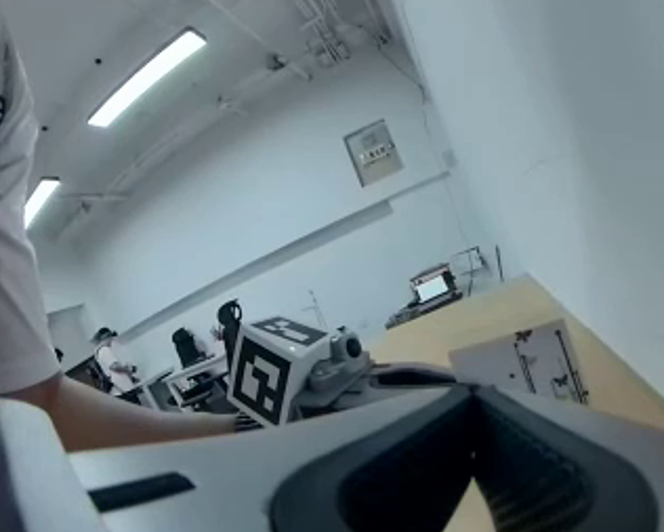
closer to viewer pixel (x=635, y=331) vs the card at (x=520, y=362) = card at (x=520, y=362)
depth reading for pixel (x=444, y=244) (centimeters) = 280
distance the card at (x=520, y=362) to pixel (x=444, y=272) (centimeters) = 248
